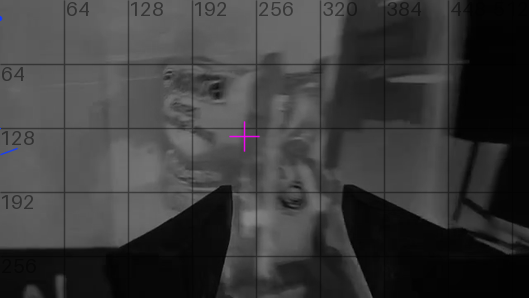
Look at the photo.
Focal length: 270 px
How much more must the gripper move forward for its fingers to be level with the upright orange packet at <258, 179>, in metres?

0.018 meters

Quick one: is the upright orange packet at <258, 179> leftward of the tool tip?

Yes

